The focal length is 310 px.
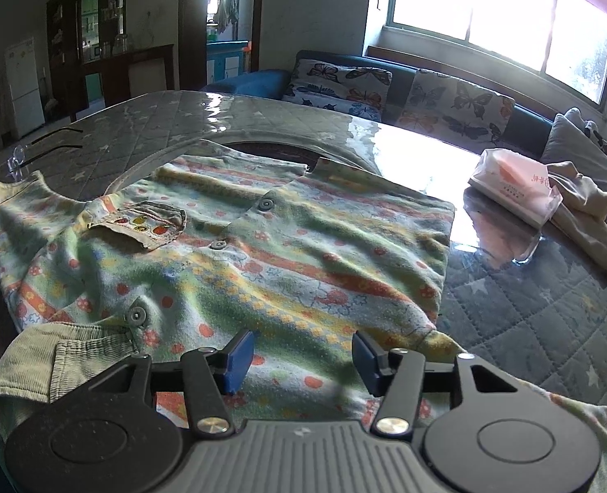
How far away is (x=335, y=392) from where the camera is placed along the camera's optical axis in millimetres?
145

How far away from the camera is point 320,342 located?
169 mm

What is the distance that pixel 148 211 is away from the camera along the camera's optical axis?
0.879ft

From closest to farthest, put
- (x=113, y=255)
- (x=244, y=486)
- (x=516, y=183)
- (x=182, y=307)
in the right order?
1. (x=244, y=486)
2. (x=182, y=307)
3. (x=113, y=255)
4. (x=516, y=183)

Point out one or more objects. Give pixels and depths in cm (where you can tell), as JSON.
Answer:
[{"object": "fruit pocket", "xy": [146, 225], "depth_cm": 25.1}, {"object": "beige cloth", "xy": [586, 209]}, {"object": "quilted table cover", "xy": [549, 307], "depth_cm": 21.1}, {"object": "sofa", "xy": [399, 96], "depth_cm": 162.8}, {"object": "tissue pack", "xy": [516, 188], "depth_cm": 32.0}, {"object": "corduroy collar", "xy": [56, 361], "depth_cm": 12.7}]

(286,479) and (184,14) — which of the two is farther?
(184,14)

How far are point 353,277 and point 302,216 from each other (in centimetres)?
8.9

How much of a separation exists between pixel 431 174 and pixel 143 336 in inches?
15.36

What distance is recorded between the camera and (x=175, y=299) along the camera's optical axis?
0.579ft

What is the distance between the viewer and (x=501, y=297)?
21.7 cm

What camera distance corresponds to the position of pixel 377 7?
1.677 meters

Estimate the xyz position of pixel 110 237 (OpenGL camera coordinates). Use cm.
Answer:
(-16.0, 0.9, -21.7)

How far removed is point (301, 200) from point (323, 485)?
10.97 inches

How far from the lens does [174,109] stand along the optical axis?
0.563 m

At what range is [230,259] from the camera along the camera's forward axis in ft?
0.726

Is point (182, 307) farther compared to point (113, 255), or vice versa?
point (113, 255)

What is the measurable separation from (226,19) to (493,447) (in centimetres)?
451.2

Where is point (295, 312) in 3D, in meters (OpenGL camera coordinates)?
(-0.005, -0.041, -0.190)
